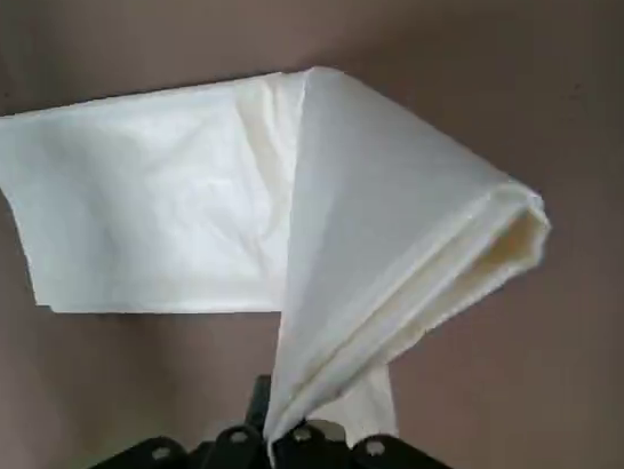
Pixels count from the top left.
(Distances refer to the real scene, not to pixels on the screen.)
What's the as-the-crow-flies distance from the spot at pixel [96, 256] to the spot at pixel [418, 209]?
approximately 49.2cm
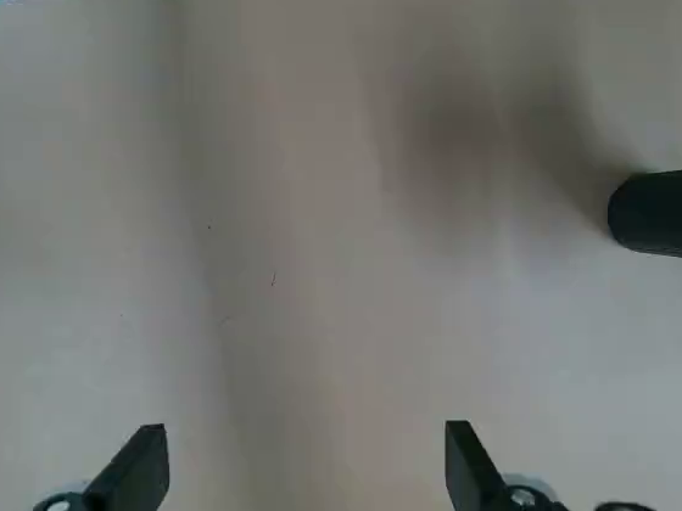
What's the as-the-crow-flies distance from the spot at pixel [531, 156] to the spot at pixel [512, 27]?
approximately 15.2cm
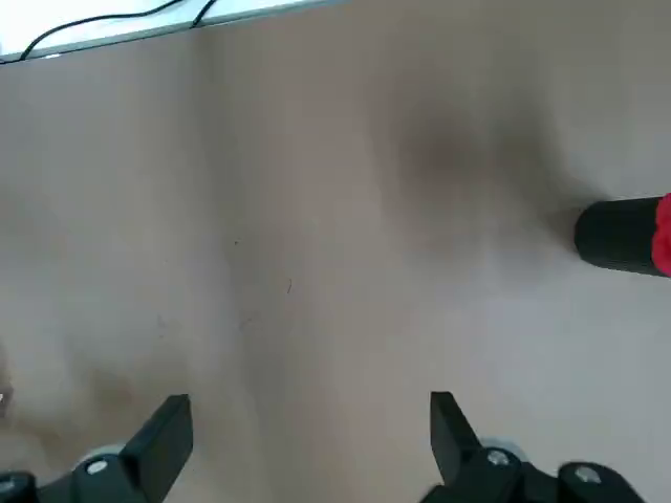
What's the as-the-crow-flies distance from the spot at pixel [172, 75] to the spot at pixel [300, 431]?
approximately 53.8cm
